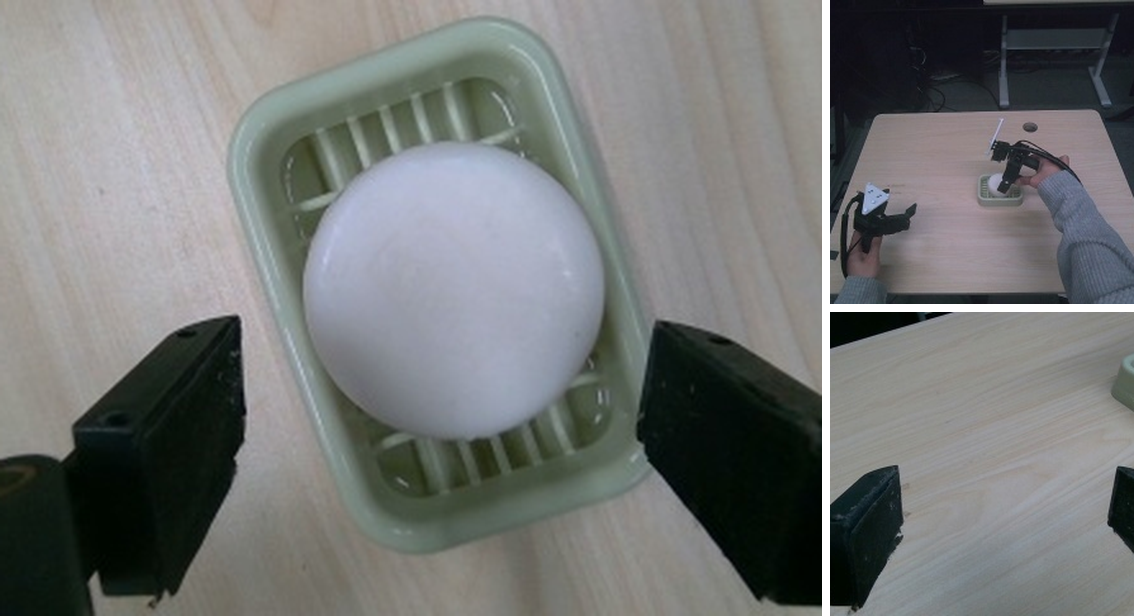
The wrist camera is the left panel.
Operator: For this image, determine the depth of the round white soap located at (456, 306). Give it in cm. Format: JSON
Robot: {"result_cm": 11.3}
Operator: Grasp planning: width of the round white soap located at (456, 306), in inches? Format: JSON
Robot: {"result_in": 2.5}
